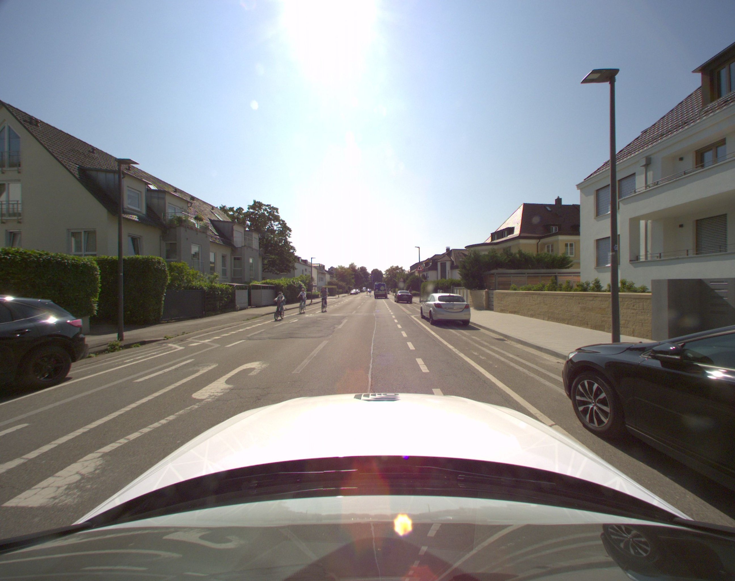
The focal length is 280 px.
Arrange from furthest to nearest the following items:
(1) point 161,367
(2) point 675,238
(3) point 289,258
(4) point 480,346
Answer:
(3) point 289,258 → (2) point 675,238 → (4) point 480,346 → (1) point 161,367

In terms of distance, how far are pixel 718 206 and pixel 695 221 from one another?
3.28ft

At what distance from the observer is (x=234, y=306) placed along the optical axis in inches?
808

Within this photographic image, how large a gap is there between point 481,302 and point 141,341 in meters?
18.5

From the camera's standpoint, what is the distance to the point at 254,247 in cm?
3508

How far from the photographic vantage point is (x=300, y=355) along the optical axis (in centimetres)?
646

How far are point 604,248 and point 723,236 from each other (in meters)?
5.23

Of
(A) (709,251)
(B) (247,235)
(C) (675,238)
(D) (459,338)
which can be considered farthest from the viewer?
(B) (247,235)

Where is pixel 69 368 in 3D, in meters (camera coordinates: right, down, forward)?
(-5.55, 1.43, 5.04)

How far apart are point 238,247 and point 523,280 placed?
1070 inches

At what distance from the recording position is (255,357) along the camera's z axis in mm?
6277

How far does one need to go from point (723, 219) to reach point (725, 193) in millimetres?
2363

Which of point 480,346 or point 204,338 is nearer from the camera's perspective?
point 480,346

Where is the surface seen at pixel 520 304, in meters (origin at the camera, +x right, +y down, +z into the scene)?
(7.60, 0.79, 14.14)

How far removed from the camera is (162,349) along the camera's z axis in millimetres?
7714

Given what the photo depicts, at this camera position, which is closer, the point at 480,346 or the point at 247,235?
the point at 480,346

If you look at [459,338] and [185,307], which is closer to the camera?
[459,338]

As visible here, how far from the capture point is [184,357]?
256 inches

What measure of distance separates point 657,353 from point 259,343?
8.17 meters

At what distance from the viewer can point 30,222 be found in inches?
635

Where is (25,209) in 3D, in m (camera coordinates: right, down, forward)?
(-20.31, -4.59, 16.09)

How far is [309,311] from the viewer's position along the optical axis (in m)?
20.7

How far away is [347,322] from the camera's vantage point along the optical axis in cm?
1266
